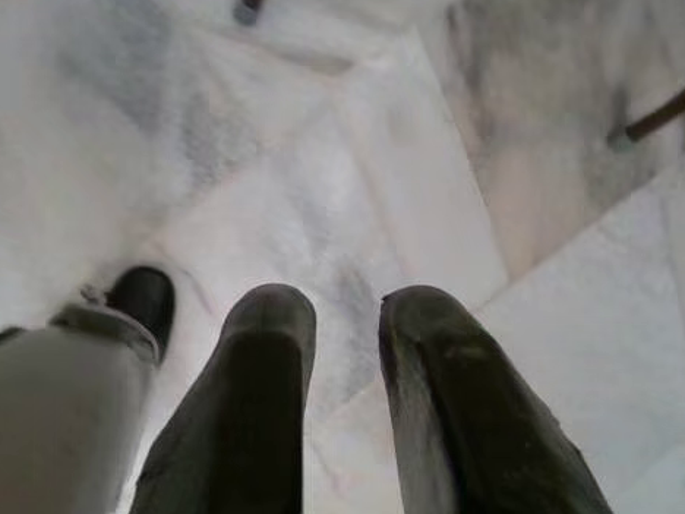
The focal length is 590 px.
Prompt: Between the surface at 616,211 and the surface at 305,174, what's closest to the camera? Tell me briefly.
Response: That would be the surface at 305,174.

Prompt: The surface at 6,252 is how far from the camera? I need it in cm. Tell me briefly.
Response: About 56.4 centimeters from the camera.

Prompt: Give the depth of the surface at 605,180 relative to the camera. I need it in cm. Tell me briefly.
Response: Its depth is about 74.4 centimeters.

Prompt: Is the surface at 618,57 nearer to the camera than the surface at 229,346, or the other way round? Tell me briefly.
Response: The surface at 229,346 is in front.

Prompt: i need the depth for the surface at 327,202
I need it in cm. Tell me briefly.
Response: The depth is 65.1 centimeters.

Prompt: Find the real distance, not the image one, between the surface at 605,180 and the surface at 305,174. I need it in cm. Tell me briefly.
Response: roughly 37.5 centimeters

